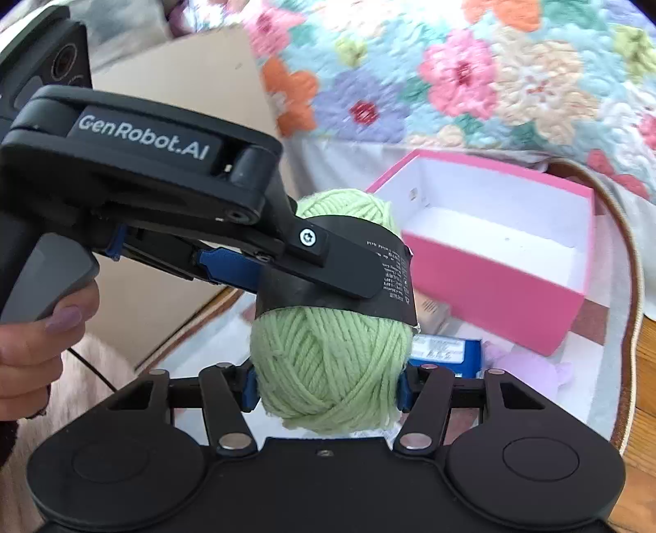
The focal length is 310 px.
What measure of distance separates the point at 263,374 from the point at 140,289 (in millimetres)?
360

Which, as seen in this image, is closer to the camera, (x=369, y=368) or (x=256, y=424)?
(x=369, y=368)

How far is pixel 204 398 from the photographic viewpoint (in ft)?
0.241

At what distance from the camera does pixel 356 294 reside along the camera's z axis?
101 mm

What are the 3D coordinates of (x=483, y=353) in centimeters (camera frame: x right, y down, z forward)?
(17.8, 7.9, 30.8)

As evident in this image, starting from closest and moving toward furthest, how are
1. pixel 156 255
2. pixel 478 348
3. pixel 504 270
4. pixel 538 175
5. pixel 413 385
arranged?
pixel 413 385 < pixel 156 255 < pixel 504 270 < pixel 478 348 < pixel 538 175

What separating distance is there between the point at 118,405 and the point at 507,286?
0.344 m

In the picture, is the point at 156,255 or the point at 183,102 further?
the point at 183,102

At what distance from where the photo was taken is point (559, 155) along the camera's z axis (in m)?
0.323

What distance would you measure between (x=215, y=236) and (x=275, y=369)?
0.055 meters

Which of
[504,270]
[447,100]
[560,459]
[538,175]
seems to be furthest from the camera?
[447,100]

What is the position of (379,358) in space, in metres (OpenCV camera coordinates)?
(0.019, 0.027, 0.105)

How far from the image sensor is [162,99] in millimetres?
304

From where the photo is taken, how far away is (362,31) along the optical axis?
15.76 inches

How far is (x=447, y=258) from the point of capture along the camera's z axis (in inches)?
13.04

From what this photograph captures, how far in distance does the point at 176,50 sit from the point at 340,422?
46.1 cm

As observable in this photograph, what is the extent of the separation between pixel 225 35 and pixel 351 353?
475mm

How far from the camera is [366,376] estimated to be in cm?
10.4

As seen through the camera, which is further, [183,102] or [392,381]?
[183,102]

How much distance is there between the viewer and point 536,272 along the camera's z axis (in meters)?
0.372

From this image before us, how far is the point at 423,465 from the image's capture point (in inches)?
1.98

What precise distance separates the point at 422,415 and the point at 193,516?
55 millimetres

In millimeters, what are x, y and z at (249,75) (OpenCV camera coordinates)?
(-118, -322, 380)
